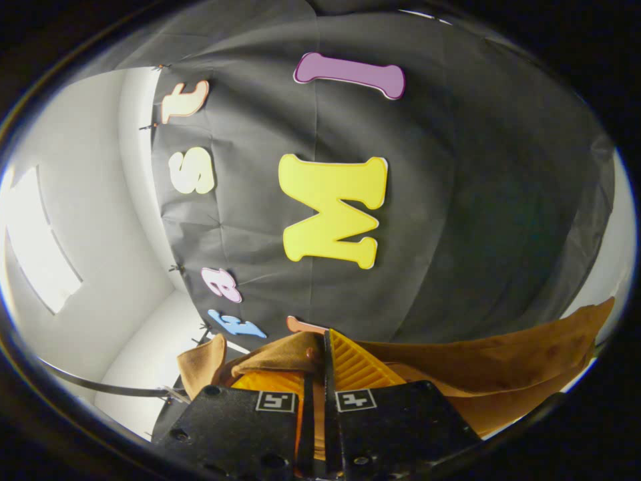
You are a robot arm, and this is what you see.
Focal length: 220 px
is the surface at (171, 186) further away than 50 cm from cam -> yes
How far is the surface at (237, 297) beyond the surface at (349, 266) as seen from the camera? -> Around 18.9 cm deeper.
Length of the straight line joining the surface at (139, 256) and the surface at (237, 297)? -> Just about 167.2 cm.
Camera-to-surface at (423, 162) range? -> Close to 44.6 cm.
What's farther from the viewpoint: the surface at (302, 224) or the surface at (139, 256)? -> My answer is the surface at (139, 256).
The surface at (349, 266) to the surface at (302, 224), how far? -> The distance is about 19.1 cm.
